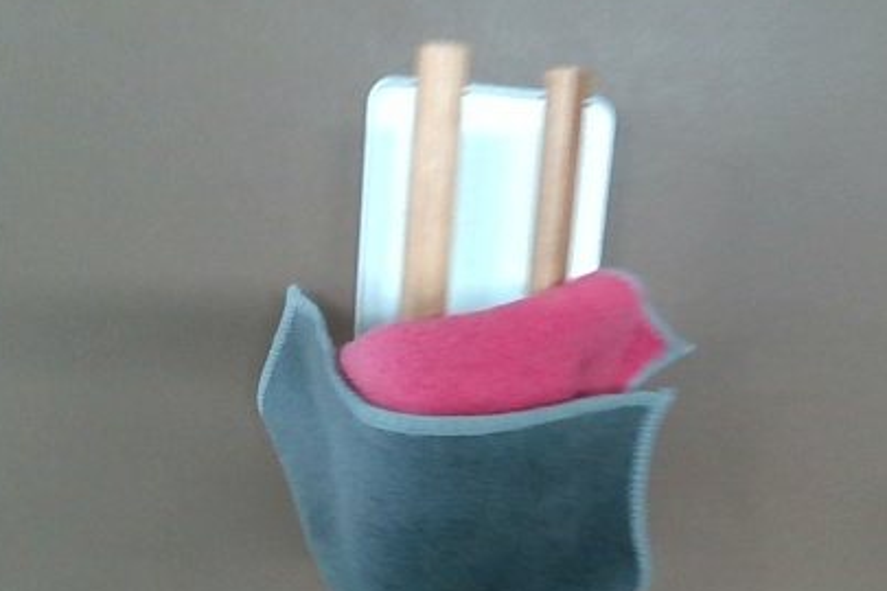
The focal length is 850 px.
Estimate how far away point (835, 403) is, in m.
0.404
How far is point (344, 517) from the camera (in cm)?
27.4
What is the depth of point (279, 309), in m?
0.382
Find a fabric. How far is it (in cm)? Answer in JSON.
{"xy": [469, 537], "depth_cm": 27.1}
